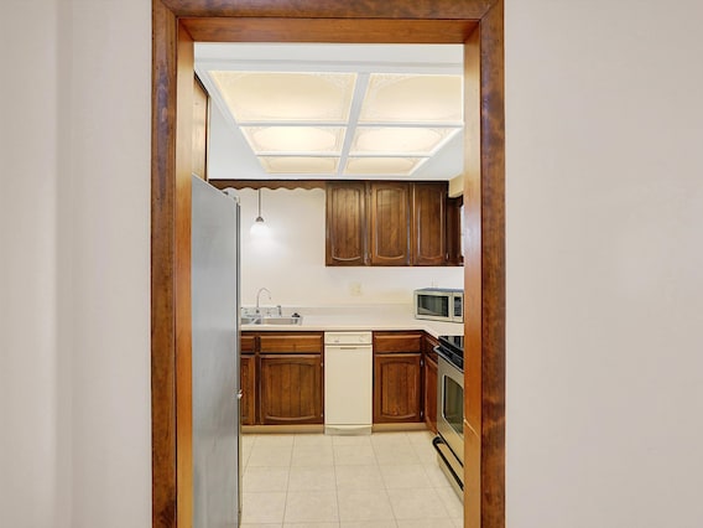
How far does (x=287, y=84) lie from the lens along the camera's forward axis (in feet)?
5.89

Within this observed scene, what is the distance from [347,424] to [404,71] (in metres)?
2.87

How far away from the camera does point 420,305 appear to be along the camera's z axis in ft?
13.2

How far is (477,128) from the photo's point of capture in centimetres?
101

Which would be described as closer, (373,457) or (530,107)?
(530,107)

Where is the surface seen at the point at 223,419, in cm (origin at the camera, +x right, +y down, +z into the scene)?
(-49, 59, 152)

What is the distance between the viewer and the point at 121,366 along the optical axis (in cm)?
94

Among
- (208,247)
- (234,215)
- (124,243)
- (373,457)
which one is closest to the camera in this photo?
(124,243)

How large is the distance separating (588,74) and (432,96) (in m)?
0.99

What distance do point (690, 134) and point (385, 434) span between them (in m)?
3.12

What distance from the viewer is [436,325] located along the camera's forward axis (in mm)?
3652

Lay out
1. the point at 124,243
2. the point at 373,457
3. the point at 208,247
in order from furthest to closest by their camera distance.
the point at 373,457 → the point at 208,247 → the point at 124,243

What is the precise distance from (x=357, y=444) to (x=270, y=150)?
242 centimetres

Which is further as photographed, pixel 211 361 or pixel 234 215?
pixel 234 215

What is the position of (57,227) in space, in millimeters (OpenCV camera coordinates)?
(-683, -85, 919)

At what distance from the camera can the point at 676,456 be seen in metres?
1.01

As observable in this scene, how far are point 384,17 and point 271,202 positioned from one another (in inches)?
133

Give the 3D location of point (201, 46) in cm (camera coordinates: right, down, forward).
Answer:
(-54, -77, 142)

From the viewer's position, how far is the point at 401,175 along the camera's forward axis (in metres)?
3.70

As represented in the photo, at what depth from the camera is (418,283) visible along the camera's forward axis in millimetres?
4299

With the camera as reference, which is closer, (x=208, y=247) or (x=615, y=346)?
(x=615, y=346)

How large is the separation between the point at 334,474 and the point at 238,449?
4.00 ft

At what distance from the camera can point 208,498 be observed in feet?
4.26
